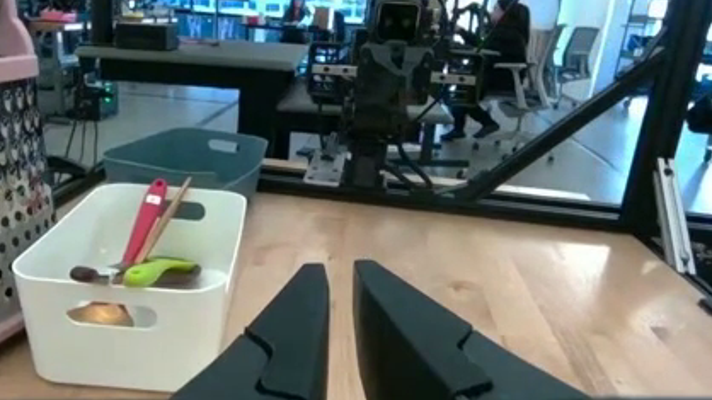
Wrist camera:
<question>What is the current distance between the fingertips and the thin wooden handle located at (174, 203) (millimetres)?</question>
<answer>393 millimetres.</answer>
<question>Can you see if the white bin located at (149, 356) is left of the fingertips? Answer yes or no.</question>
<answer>Yes.</answer>
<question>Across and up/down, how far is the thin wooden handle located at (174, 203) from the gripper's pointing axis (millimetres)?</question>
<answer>108 millimetres to the left and 126 millimetres down.</answer>
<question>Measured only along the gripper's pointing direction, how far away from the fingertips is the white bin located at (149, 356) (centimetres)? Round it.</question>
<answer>20 centimetres.</answer>
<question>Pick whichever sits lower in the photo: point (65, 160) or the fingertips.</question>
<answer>The fingertips.</answer>
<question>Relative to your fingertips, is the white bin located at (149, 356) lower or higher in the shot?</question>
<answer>Lower.</answer>
